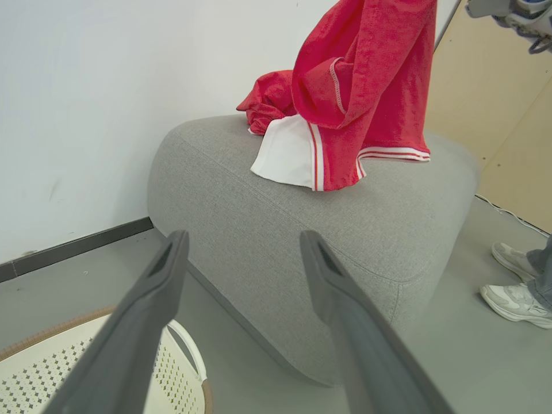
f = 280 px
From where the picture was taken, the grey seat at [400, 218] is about 44.5 cm away.
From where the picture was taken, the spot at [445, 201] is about 60.7 cm away.
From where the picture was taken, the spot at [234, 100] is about 69.8 cm away.
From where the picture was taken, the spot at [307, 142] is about 41.4 cm away.
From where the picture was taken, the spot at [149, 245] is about 69.0 cm away.
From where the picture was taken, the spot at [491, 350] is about 83.1 cm away.
